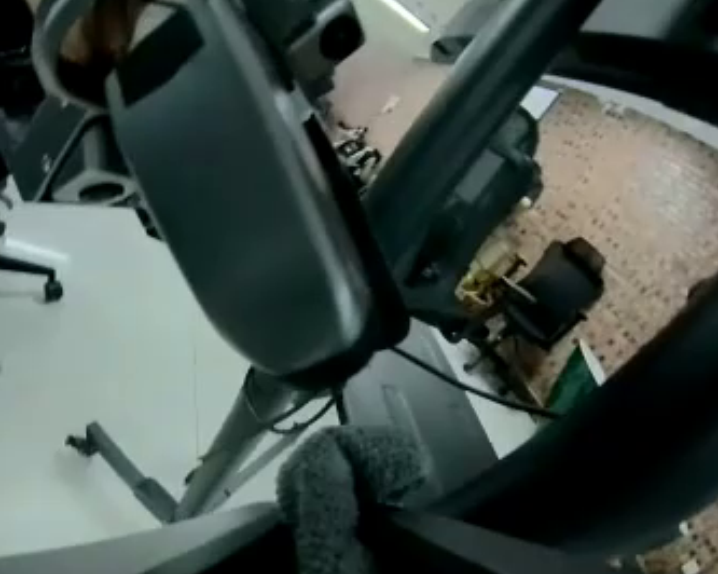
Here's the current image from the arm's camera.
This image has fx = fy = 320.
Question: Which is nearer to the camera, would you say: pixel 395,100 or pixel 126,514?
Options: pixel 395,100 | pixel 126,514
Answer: pixel 126,514

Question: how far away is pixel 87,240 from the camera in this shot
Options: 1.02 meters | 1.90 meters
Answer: 1.02 meters

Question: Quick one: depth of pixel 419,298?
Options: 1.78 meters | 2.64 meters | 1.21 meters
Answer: 1.21 meters

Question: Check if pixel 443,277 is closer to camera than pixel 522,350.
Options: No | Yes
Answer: Yes

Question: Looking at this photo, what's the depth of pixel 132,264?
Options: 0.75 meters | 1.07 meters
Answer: 1.07 meters

